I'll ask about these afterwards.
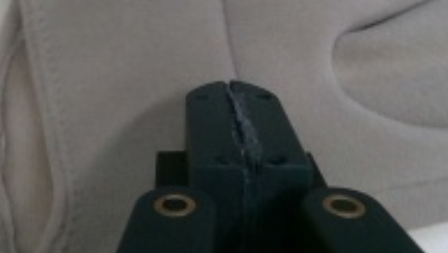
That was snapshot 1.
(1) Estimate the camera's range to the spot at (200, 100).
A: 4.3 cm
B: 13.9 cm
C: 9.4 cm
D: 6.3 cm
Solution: C: 9.4 cm
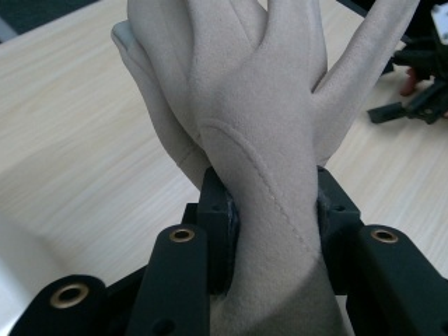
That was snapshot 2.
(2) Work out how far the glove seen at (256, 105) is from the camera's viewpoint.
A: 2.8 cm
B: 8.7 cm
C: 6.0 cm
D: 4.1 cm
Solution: B: 8.7 cm
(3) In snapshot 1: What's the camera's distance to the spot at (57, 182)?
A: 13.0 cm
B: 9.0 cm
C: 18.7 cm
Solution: B: 9.0 cm
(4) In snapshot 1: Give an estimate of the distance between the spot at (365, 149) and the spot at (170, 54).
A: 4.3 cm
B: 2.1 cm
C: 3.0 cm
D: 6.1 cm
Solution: A: 4.3 cm
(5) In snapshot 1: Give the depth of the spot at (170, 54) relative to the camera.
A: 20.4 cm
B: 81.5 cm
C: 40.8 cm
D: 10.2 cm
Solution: D: 10.2 cm
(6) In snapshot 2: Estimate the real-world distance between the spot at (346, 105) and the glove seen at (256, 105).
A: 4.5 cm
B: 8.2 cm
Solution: A: 4.5 cm
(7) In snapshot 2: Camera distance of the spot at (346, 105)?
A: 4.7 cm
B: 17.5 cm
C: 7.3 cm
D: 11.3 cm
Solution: D: 11.3 cm
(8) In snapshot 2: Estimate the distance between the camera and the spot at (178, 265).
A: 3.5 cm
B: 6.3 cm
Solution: B: 6.3 cm
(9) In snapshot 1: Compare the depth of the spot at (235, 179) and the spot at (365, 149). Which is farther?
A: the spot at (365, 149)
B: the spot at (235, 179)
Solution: A: the spot at (365, 149)
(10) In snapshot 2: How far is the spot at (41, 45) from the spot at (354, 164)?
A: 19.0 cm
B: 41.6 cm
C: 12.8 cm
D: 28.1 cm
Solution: B: 41.6 cm
